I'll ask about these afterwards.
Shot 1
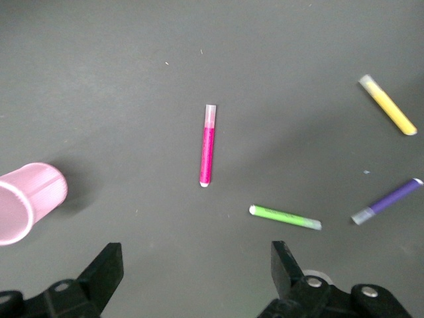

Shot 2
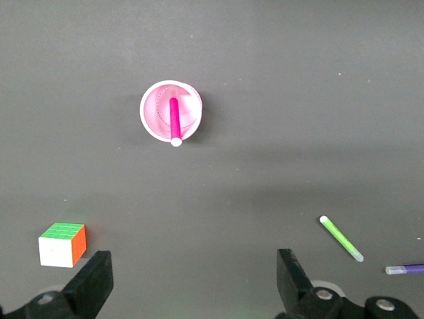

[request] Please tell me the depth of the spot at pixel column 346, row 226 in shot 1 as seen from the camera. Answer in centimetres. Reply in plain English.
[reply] Close to 47.5 centimeters.
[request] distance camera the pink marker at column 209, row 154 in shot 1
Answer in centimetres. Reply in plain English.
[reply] 41.7 centimeters.
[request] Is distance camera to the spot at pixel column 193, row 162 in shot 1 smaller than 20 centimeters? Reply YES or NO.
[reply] NO
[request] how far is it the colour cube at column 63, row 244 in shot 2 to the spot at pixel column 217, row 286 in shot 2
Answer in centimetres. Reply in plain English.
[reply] Approximately 32.3 centimeters.
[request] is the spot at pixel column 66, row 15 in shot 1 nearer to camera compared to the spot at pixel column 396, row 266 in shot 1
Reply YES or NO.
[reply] YES
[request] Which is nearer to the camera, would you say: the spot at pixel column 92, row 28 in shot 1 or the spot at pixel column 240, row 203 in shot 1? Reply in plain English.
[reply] The spot at pixel column 92, row 28 in shot 1 is nearer.
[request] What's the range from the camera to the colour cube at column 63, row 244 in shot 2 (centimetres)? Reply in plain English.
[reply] It's roughly 51.9 centimeters from the lens.
